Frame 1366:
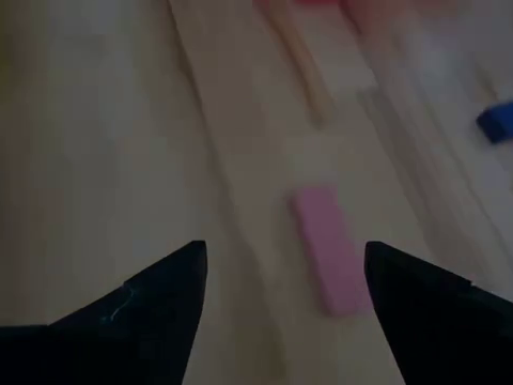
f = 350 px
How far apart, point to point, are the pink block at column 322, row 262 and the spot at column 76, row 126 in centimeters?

About 18.0 cm

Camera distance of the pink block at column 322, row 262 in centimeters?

About 20.9 cm

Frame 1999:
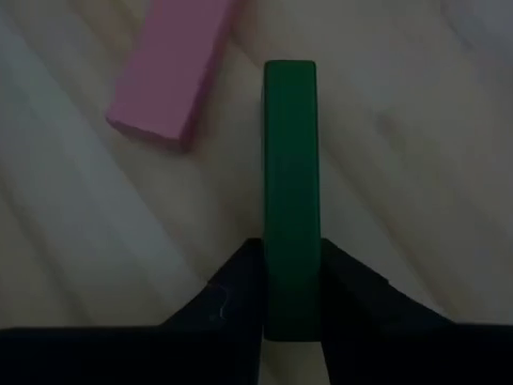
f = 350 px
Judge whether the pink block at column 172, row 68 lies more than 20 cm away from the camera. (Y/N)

N

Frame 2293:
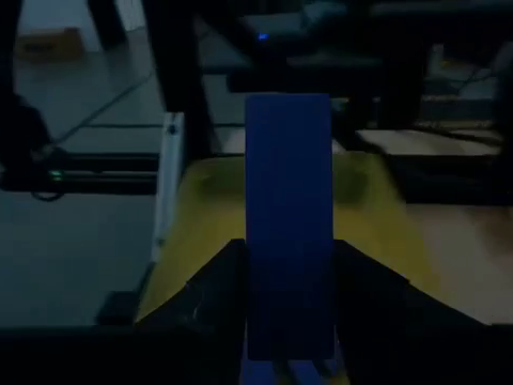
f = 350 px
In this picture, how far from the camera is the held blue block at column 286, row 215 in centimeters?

About 9.2 cm

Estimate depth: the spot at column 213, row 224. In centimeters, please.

About 36.4 cm

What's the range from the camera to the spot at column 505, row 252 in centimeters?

About 31.1 cm

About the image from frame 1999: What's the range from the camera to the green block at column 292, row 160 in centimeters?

About 8.4 cm

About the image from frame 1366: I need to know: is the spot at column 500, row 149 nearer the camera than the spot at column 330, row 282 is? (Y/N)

N

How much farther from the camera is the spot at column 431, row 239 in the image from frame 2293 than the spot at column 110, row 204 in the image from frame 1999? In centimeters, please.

22.7 cm

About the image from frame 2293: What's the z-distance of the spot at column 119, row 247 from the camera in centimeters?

About 154.4 cm

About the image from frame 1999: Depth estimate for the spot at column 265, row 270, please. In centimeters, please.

About 8.4 cm

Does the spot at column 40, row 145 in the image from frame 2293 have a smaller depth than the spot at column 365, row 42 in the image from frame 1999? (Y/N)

N

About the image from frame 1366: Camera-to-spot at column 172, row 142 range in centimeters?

About 23.0 cm

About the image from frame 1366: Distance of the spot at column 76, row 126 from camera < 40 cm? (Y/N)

Y

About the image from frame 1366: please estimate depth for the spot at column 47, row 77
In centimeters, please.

About 23.9 cm

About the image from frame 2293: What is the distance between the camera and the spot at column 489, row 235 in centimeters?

About 32.9 cm

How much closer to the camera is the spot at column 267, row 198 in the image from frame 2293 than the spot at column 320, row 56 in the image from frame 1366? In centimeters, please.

18.2 cm

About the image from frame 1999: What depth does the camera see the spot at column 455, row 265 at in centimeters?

About 10.8 cm

